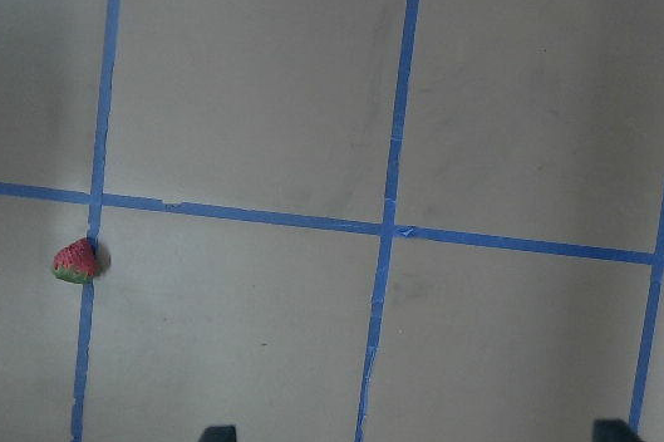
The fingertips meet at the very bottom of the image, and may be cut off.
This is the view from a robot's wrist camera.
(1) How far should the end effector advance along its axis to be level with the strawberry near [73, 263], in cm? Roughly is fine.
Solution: 30 cm along the approach axis.
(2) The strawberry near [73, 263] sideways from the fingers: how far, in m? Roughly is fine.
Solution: For the strawberry near [73, 263]: 0.25 m to the left.
